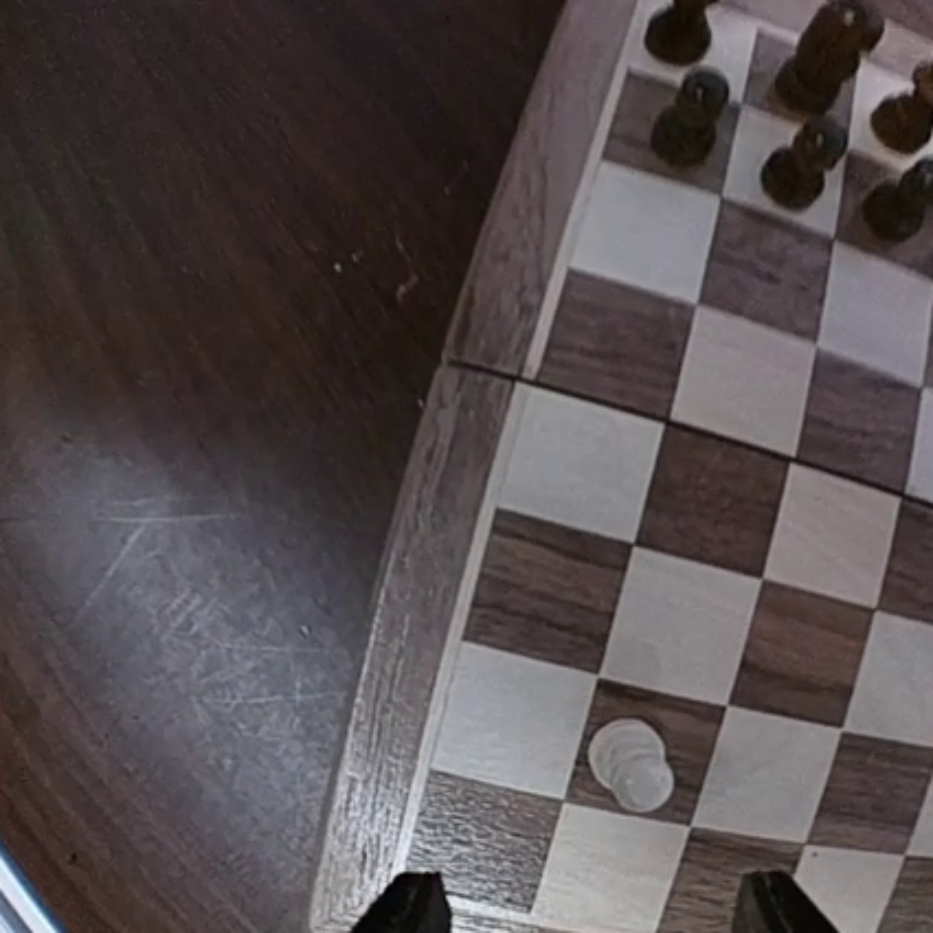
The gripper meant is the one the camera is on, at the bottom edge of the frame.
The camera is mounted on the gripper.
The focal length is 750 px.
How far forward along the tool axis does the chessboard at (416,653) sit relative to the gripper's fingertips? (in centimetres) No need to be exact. The chessboard at (416,653): 7 cm.
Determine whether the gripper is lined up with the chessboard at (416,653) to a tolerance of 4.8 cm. yes
